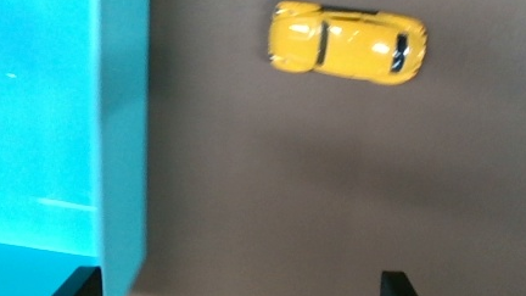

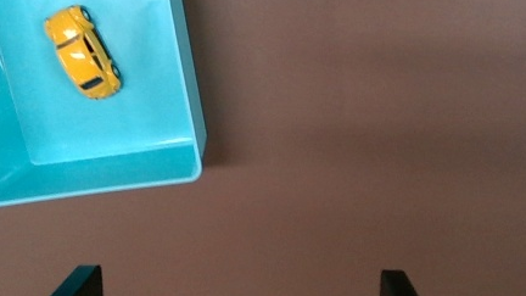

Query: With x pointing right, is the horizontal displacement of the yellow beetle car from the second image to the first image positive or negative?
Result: positive
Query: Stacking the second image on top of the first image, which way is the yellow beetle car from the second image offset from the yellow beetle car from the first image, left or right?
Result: left
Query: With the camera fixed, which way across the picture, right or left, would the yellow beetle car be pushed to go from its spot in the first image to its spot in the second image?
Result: left
